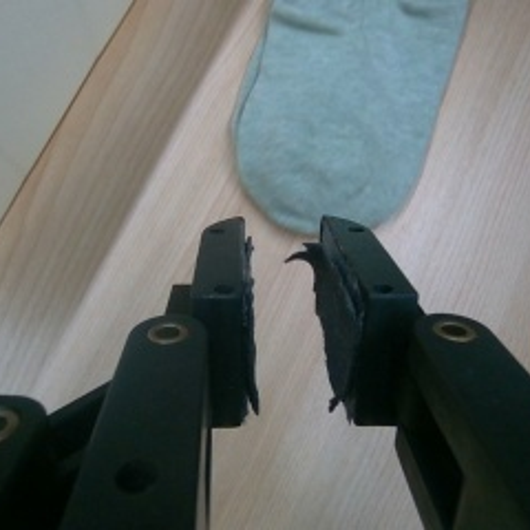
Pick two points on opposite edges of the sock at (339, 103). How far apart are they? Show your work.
Physical size ~ 8.1 cm
Opposite edges: (247, 76), (429, 130)
Size in the image = sqrt((429 - 247)**2 + (130 - 76)**2) = 190 px
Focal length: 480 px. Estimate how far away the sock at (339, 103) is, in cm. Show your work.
Distance = focal length * physical size / size in the image = 480 * 8.1 / 190 = 20.5 cm
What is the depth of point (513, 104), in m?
0.210
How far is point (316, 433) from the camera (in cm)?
17.7
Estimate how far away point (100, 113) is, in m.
0.196
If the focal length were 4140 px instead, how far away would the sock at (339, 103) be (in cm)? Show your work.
Distance = focal length * physical size / size in the image = 4140 * 8.1 / 190 = 176.5 cm
